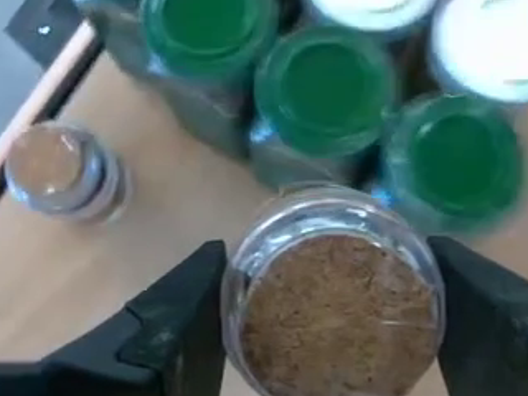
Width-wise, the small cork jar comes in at 2.1 in.
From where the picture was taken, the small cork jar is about 8.1 in away.
